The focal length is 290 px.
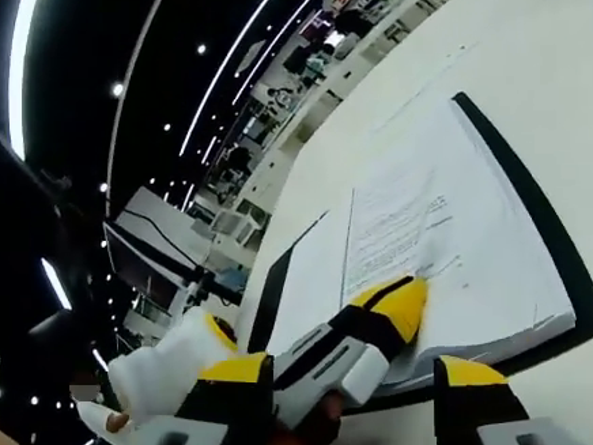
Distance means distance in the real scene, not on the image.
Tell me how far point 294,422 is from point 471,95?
355mm

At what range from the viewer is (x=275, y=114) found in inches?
228.77

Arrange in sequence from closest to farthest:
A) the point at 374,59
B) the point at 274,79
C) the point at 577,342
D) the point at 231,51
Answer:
the point at 577,342, the point at 374,59, the point at 231,51, the point at 274,79

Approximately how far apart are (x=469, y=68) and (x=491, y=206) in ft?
0.90

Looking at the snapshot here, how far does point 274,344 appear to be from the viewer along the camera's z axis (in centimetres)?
37.6

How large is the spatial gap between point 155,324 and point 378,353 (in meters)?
6.47

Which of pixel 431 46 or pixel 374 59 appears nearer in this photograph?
pixel 431 46

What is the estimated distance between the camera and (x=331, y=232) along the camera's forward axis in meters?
0.40

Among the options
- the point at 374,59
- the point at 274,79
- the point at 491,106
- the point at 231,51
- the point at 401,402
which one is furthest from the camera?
the point at 274,79

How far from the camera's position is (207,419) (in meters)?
0.06

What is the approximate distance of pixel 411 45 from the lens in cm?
67.1

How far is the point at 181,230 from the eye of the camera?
15.525ft

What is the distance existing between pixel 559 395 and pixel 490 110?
257mm

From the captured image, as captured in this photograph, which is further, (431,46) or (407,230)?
(431,46)

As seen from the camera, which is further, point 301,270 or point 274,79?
point 274,79

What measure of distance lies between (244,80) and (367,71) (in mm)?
4611

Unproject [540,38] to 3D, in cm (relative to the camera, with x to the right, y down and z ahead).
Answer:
(26.4, -22.4, 18.7)

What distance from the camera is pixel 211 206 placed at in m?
5.83

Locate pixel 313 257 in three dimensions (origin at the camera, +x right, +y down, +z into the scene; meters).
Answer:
(0.024, 0.050, 0.407)

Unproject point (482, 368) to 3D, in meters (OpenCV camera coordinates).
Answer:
(0.067, 0.054, 0.080)

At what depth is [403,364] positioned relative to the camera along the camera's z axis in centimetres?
15.5

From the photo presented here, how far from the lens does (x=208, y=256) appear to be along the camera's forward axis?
4309 mm

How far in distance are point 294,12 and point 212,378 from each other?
23.822ft
